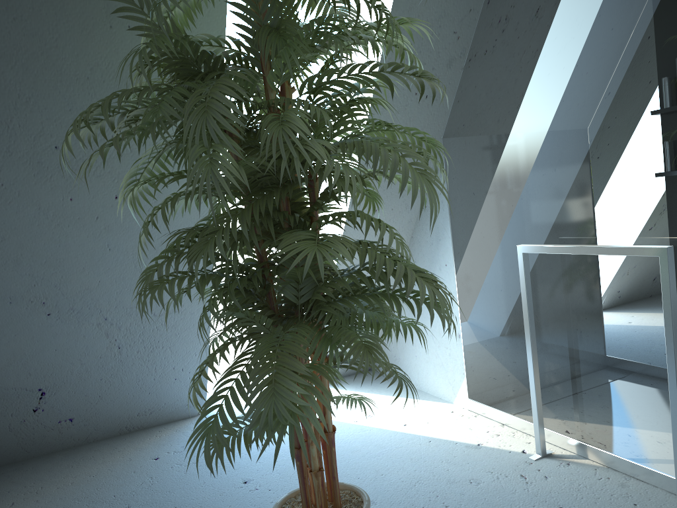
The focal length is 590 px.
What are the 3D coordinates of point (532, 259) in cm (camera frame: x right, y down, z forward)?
(80, 2, 242)

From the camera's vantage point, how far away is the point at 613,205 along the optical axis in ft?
6.70

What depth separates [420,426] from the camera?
2818 millimetres

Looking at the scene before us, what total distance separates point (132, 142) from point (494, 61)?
1.50 metres

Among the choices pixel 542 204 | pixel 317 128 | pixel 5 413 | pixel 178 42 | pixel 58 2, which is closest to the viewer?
pixel 178 42

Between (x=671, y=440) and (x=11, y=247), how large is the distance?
2.47 meters

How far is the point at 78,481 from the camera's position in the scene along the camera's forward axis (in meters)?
2.66

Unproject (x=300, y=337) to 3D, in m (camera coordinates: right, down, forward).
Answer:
(-0.09, 0.19, 1.33)

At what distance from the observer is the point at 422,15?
2.38 m

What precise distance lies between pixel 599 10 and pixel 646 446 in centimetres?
151

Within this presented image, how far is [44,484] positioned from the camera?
105 inches

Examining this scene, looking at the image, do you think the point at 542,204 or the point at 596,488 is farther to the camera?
the point at 542,204

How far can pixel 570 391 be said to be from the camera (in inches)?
92.0

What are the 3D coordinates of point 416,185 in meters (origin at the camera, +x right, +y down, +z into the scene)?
(0.16, -0.14, 1.22)

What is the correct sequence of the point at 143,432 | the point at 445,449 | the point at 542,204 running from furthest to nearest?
the point at 143,432, the point at 445,449, the point at 542,204

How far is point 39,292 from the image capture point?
2420 millimetres

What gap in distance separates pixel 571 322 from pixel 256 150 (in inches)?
56.6

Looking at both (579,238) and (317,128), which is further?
(579,238)

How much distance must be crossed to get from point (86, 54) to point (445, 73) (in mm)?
1488

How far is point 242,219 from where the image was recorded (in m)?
1.40

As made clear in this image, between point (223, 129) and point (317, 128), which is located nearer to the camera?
point (223, 129)

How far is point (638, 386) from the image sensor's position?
6.74 ft

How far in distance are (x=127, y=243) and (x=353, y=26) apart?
1343 millimetres
